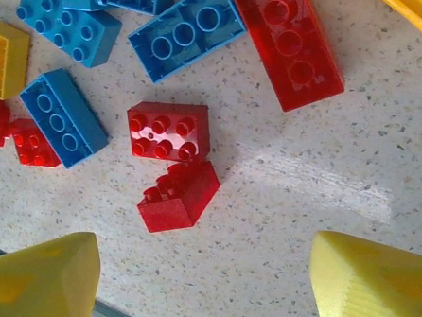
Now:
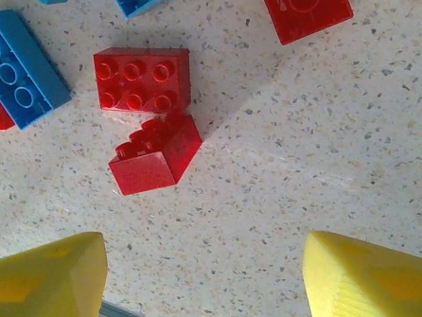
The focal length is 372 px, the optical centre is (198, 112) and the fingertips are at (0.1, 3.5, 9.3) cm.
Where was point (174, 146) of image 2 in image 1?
[194, 191]
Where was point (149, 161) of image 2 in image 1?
[170, 205]
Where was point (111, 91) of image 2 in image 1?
[141, 141]
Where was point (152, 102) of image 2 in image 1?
[175, 152]
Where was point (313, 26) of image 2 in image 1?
[309, 97]
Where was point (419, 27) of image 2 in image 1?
[410, 96]
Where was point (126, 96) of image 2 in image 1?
[153, 147]
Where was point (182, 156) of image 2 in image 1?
[200, 199]
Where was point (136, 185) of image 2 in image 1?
[160, 225]
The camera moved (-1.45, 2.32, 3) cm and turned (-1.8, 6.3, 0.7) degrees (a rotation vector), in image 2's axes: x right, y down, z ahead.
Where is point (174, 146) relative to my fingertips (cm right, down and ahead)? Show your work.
Same point in image 1: (194, 191)
Lens distortion: small
With the camera's turn undone = (194, 191) rotated by (1.8, -6.3, -0.7) degrees = (154, 180)
Shift in y = 180 − 146 = 34 px
Pixels from centre = 180 − 112 = 68 px
Depth = (focal length × move down − pixels from centre × move ahead) / shift = (372 × 2.32 − 68 × 3) / 34 = (863.04 − 204) / 34 = 659.04 / 34 = 19.4 cm
Right of the camera = (x − centre x) × depth / focal length = (174 − 198) × 19.4 / 372 = -1.3 cm
Down from the camera = (y − centre y) × depth / focal length = (146 − 112) × 19.4 / 372 = 1.8 cm
From the fingertips = (right, down, depth) − fingertips = (-1.3, 1.8, 19.4) − (0.1, 3.5, 9.3) = (-1.4, -1.7, 10.1) cm
If I closed now, would that point be between the fingertips? no
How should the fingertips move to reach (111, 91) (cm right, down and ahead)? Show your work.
Same point in image 1: (141, 141)
Lens distortion: small
With the camera's turn undone = (141, 141) rotated by (1.8, -6.3, -0.7) degrees = (99, 131)
Shift in y = 131 − 91 = 40 px
Pixels from centre = 131 − 112 = 19 px
Depth = (focal length × move down − pixels from centre × move ahead) / shift = (372 × 2.32 − 19 × 3) / 40 = (863.04 − 57) / 40 = 806.04 / 40 = 20.2 cm
Right of the camera = (x − centre x) × depth / focal length = (111 − 198) × 20.2 / 372 = -4.7 cm
Down from the camera = (y − centre y) × depth / focal length = (91 − 112) × 20.2 / 372 = -1.1 cm
From the fingertips = (right, down, depth) − fingertips = (-4.7, -1.1, 20.2) − (0.1, 3.5, 9.3) = (-4.8, -4.6, 10.9) cm
If I closed now, would that point be between the fingertips? no
